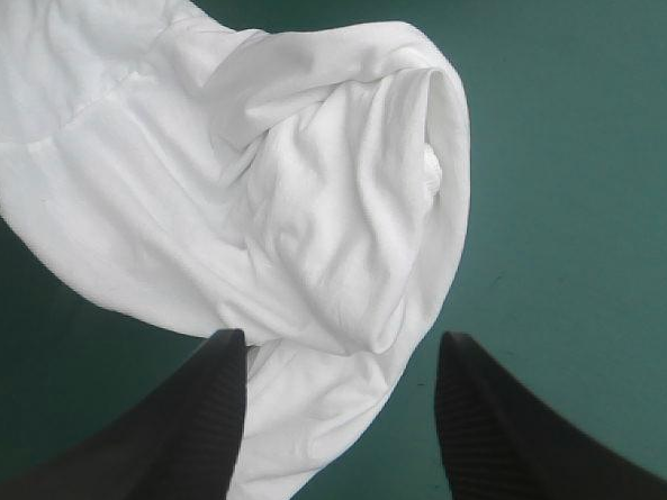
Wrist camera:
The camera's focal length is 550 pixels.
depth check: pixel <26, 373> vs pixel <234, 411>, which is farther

pixel <26, 373>

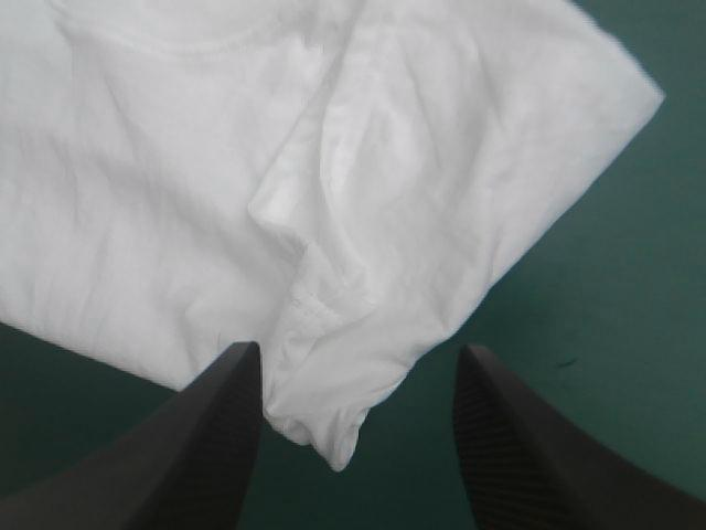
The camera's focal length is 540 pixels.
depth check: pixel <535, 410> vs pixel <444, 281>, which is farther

pixel <444, 281>

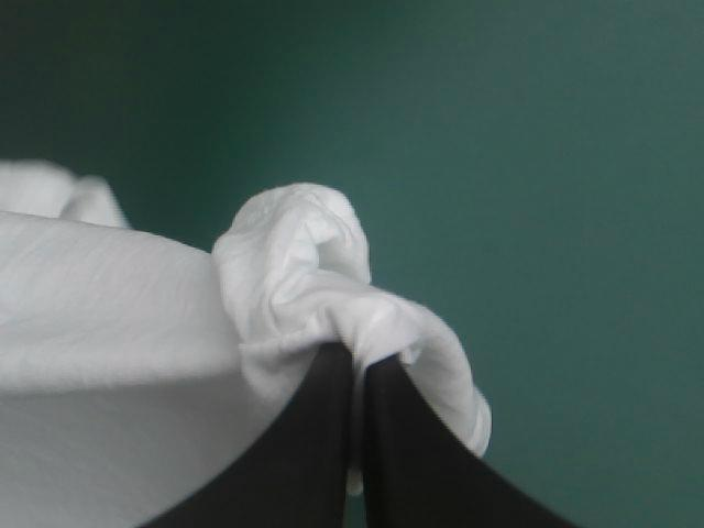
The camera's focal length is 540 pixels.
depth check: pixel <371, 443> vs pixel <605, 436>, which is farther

pixel <605, 436>

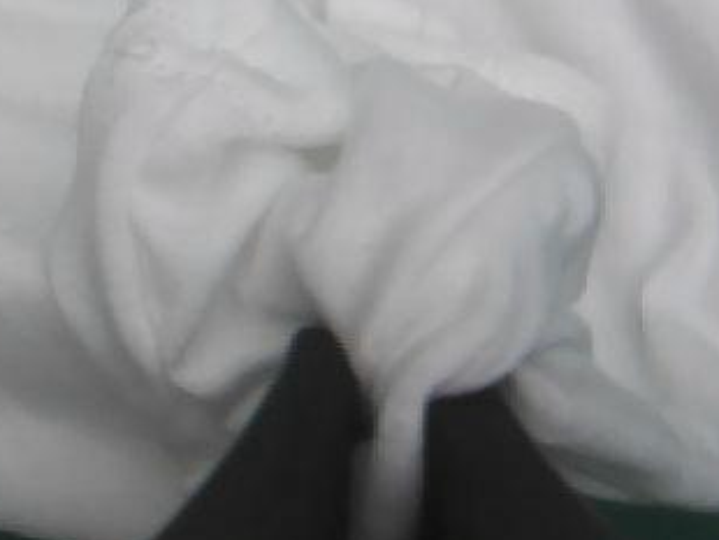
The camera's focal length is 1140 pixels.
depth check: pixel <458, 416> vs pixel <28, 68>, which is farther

pixel <28, 68>

